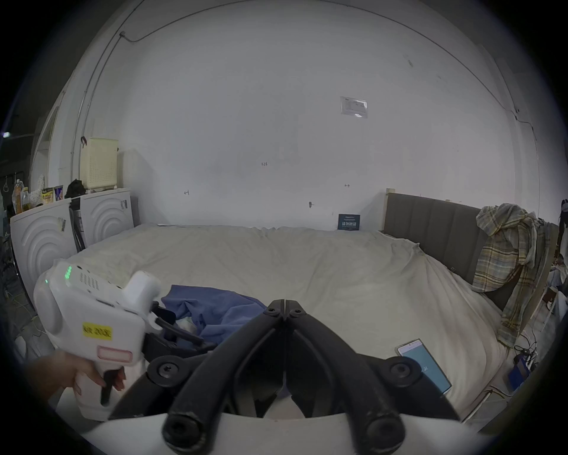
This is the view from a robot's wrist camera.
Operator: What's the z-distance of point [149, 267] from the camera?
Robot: 51.3cm or so.
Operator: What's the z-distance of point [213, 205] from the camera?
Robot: Approximately 121.6cm.
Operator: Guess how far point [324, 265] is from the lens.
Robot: 62.6cm or so.
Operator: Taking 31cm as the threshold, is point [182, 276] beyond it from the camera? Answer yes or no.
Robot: yes
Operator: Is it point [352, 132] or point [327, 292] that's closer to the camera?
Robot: The closer one is point [327, 292].
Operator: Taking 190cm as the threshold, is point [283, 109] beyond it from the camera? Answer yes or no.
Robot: no
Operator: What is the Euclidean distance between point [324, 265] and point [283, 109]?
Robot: approx 109.7cm
